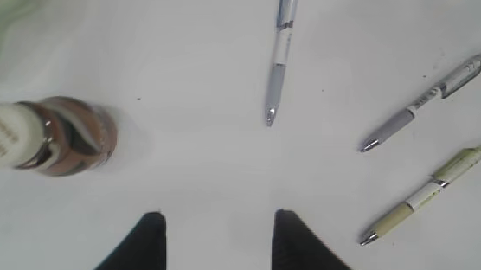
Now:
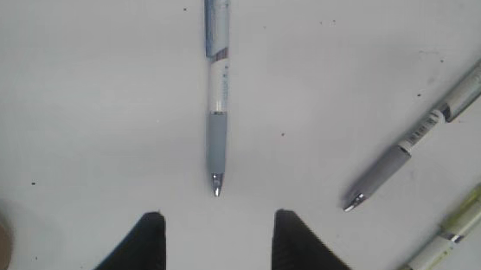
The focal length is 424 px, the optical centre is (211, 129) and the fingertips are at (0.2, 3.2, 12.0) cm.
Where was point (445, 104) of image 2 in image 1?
[443, 83]
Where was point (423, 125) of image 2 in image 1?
[426, 96]
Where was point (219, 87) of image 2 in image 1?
[283, 47]
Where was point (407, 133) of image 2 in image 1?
[414, 101]
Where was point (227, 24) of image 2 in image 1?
[295, 5]
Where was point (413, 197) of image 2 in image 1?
[413, 150]
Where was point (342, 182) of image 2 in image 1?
[361, 131]
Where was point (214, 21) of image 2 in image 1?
[286, 2]
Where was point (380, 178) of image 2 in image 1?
[391, 130]
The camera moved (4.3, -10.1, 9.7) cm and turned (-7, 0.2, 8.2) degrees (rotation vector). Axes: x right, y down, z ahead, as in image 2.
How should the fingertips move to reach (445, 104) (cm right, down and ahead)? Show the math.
Match in image 1: (443, 83)
Lens distortion: small
Without the rotation = (443, 83) rotated by (7, -0.2, -8.2) degrees = (434, -4)
Disparity in y = -4 - 104 = -108 px
Pixels from centre = -4 - 129 = -133 px
Depth = (focal length * move down - pixels from centre * move ahead) / disparity = (424 * (-10.1) - (-133) * 9.7) / (-108) = (-4282.4 - (-1290.1)) / (-108) = -2992.3 / (-108) = 27.7 cm
Right of the camera ~ 15.1 cm
Down from the camera ~ -1.7 cm
From the fingertips = (right, down, depth) - fingertips = (15.1, -1.7, 27.7) - (0.2, 3.2, 12.0) = (14.9, -4.9, 15.7) cm
Would the fingertips close on that exact spot? no
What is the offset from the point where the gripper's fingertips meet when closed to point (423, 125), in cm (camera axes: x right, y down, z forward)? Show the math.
Match in image 1: (426, 96)
Lens distortion: small
Without the rotation = (426, 96) rotated by (7, -0.2, -8.2) degrees = (418, 12)
Disparity in y = 12 - 125 = -113 px
Pixels from centre = 12 - 129 = -117 px
Depth = (focal length * move down - pixels from centre * move ahead) / disparity = (424 * (-10.1) - (-117) * 9.7) / (-113) = (-4282.4 - (-1134.9)) / (-113) = -3147.5 / (-113) = 27.9 cm
Right of the camera ~ 13.8 cm
Down from the camera ~ -0.3 cm
From the fingertips = (right, down, depth) - fingertips = (13.8, -0.3, 27.9) - (0.2, 3.2, 12.0) = (13.6, -3.5, 15.9) cm
Would the fingertips close on that exact spot? no
